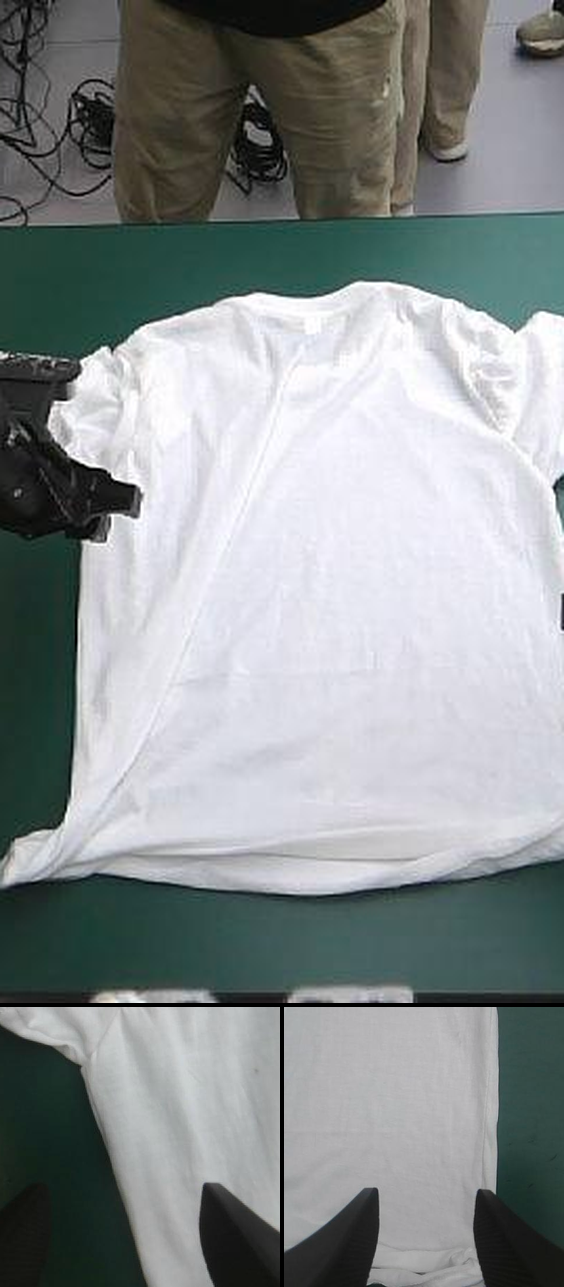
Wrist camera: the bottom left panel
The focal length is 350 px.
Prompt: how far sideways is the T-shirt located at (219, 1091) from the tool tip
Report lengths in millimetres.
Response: That's 50 mm right.

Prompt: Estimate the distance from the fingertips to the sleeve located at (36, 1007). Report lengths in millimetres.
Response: About 110 mm straight-line.

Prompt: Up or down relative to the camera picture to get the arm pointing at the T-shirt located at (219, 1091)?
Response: Up from the camera's view.

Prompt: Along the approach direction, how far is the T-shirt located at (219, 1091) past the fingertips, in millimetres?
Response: Approximately 80 mm.

